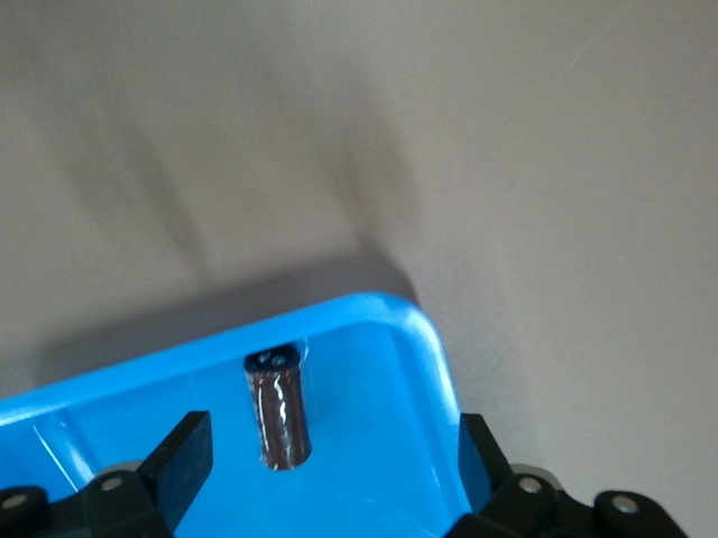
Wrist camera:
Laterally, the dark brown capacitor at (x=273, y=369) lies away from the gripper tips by four centimetres to the left.
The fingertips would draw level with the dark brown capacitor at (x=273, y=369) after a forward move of six centimetres.
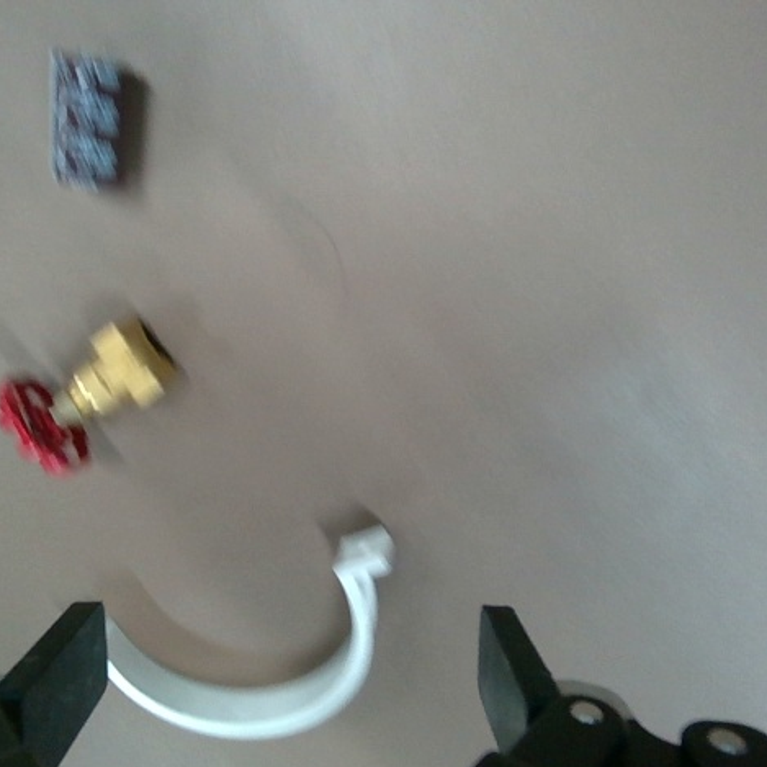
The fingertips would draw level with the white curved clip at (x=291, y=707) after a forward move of eighteen centimetres.
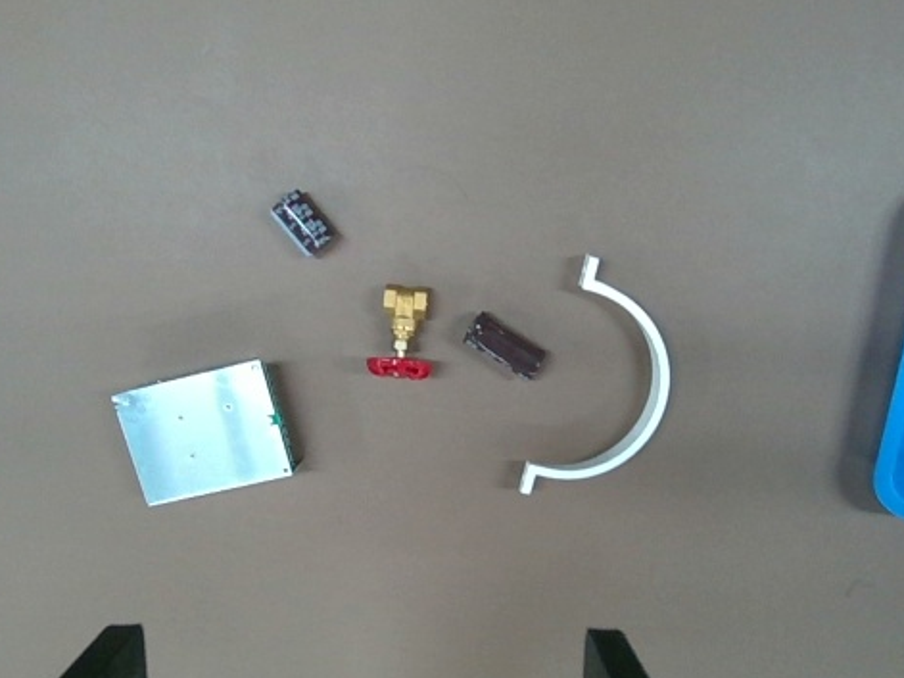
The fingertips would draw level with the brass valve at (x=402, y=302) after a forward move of forty-three centimetres.
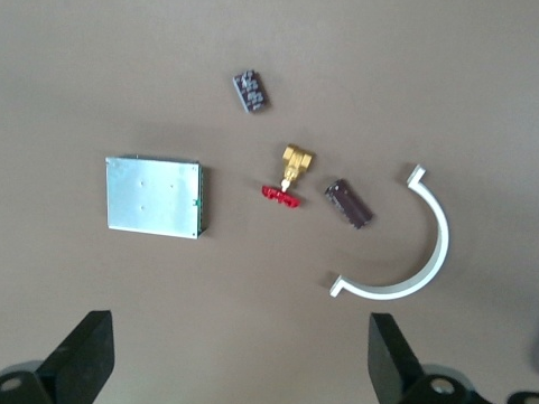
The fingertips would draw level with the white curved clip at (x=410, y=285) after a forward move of thirty-seven centimetres.
